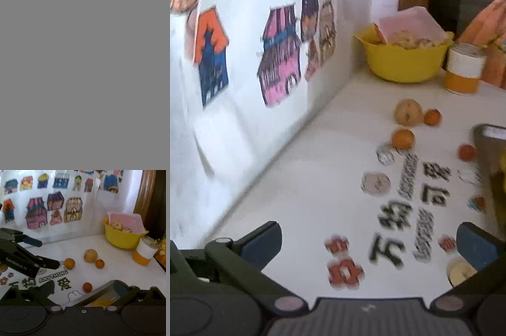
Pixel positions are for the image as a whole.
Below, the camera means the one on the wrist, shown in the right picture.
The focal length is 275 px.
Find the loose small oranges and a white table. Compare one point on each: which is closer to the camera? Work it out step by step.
Loose small oranges: pixel (403, 138), depth ≈ 36.8 cm
White table: pixel (308, 182), depth ≈ 31.0 cm
Comparison: 31.0 < 36.8
Closer: white table
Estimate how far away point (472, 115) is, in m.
0.49
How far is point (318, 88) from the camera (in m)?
0.41
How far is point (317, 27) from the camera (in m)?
0.34
